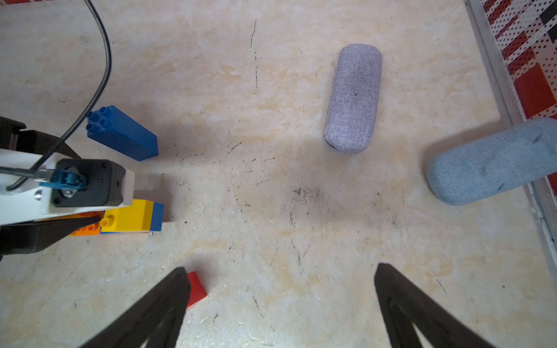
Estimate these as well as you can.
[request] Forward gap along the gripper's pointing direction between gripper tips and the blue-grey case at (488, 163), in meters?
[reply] Looks like 0.142 meters.
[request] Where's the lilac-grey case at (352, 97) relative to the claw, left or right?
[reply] Right, that's it.
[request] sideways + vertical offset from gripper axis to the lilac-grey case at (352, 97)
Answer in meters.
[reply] Go 0.092 meters right and 0.053 meters up.
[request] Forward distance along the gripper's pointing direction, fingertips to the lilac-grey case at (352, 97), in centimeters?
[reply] The lilac-grey case at (352, 97) is 20.9 centimeters ahead.
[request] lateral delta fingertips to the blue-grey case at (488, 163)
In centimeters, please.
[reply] 23.6 centimeters right, more or less.
